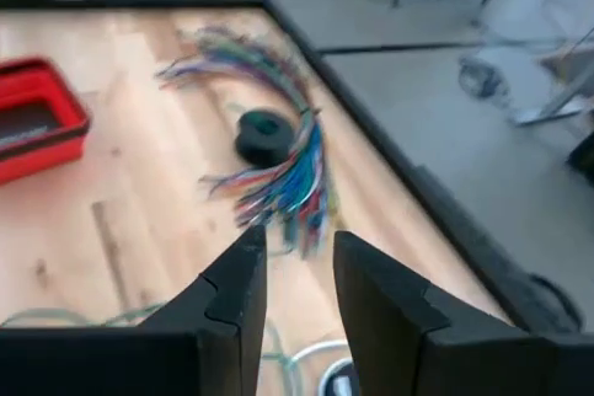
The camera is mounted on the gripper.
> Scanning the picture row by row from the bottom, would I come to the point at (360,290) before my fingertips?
yes
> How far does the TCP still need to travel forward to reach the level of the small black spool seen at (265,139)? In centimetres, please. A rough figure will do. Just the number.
33
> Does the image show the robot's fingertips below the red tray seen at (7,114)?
yes
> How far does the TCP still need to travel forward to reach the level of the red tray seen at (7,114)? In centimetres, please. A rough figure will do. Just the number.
30
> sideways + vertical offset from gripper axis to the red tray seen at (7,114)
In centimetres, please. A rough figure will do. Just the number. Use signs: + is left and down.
(27, 3)
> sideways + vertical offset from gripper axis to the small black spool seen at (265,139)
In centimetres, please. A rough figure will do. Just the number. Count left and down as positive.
(1, 6)
